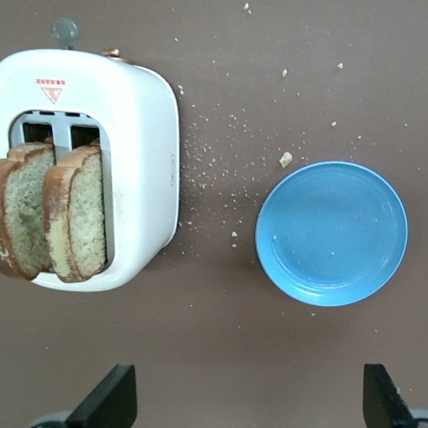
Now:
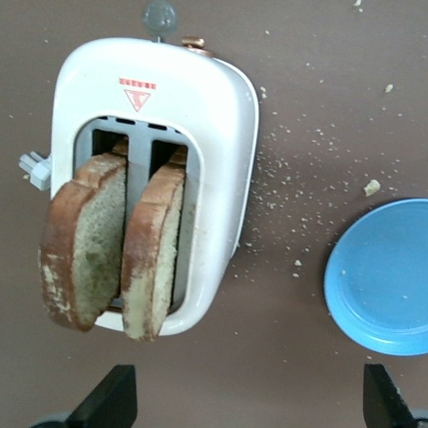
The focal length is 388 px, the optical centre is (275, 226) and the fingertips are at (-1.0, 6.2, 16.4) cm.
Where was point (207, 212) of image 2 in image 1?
[120, 178]
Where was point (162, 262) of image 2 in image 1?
[83, 216]
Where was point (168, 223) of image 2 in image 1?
[81, 183]
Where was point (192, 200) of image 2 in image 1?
[108, 170]
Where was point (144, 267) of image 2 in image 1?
[58, 211]
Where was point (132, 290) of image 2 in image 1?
[52, 231]
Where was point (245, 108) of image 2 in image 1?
[152, 96]
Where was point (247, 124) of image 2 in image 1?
[158, 110]
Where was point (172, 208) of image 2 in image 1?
[85, 172]
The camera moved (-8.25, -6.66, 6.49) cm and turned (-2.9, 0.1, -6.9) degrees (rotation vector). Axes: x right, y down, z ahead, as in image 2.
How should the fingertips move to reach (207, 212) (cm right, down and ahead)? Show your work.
Match in image 1: (120, 178)
Lens distortion: small
With the camera's turn undone = (120, 178) rotated by (2.9, -0.1, 6.9) degrees = (126, 139)
Disparity in x = 126 - 207 = -81 px
Pixels from centre = 126 - 275 = -149 px
Depth = (focal length * move right - pixels from centre * move ahead) / disparity = (388 * (-8.25) - (-149) * 6.49) / (-81) = (-3201 - (-967.01)) / (-81) = -2233.99 / (-81) = 27.6 cm
Right of the camera = (x - centre x) * depth / focal length = (207 - 275) * 27.6 / 388 = -4.8 cm
Down from the camera = (y - centre y) * depth / focal length = (212 - 226) * 27.6 / 388 = -1.0 cm
From the fingertips = (right, down, depth) - fingertips = (-4.8, -1.0, 27.6) - (-1.0, 6.2, 16.4) = (-3.8, -7.2, 11.2) cm
Between the fingers? no
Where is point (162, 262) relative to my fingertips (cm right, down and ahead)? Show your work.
Match in image 1: (83, 216)
Lens distortion: small
With the camera's turn undone = (83, 216) rotated by (2.9, -0.1, 6.9) degrees = (85, 173)
Disparity in y = 173 - 262 = -89 px
Pixels from centre = 173 - 226 = -53 px
Depth = (focal length * move down - pixels from centre * move ahead) / disparity = (388 * (-6.66) - (-53) * 6.49) / (-89) = (-2584.08 - (-343.97)) / (-89) = -2240.11 / (-89) = 25.2 cm
Right of the camera = (x - centre x) * depth / focal length = (162 - 275) * 25.2 / 388 = -7.3 cm
Down from the camera = (y - centre y) * depth / focal length = (262 - 226) * 25.2 / 388 = 2.3 cm
From the fingertips = (right, down, depth) - fingertips = (-7.3, 2.3, 25.2) - (-1.0, 6.2, 16.4) = (-6.3, -3.9, 8.8) cm
Between the fingers? no
